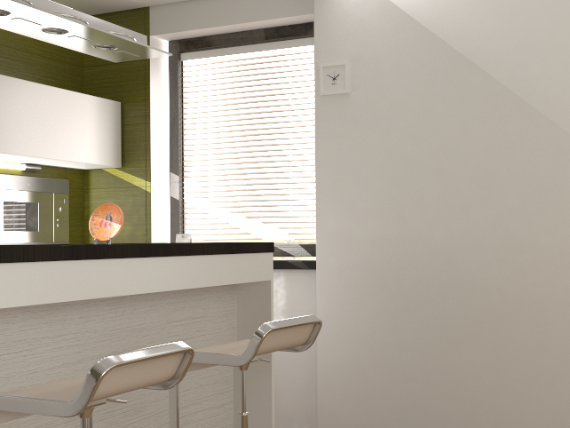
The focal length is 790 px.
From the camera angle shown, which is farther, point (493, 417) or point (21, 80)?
point (21, 80)

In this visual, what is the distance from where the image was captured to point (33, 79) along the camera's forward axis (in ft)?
16.8

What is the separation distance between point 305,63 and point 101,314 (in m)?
2.32

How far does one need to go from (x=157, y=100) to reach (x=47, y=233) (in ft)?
3.66

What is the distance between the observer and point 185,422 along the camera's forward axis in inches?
146

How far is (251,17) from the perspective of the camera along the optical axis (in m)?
4.90

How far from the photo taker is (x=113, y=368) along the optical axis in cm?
201

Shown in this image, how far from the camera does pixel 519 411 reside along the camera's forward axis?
3.94 m

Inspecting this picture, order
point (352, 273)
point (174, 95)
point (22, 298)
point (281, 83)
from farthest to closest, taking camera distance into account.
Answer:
point (174, 95)
point (281, 83)
point (352, 273)
point (22, 298)

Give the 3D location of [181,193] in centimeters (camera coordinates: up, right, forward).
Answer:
(14, -68, 532)

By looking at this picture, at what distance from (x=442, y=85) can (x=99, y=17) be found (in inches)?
99.2

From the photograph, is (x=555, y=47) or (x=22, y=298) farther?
(x=555, y=47)

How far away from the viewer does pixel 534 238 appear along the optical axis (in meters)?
3.93

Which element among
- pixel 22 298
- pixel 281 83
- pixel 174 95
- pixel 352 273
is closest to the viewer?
pixel 22 298

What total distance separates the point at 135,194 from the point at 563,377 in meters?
2.94

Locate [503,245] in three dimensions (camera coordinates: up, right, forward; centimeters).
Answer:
(-16, 113, 400)

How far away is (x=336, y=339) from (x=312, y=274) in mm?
427

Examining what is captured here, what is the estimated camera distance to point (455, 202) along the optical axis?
413cm

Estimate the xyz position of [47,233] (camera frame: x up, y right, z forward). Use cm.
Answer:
(-12, -151, 518)

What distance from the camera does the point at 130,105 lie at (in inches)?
210

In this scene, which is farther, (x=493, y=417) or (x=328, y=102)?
(x=328, y=102)

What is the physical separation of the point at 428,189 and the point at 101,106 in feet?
7.34

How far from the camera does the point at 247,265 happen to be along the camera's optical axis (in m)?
3.84
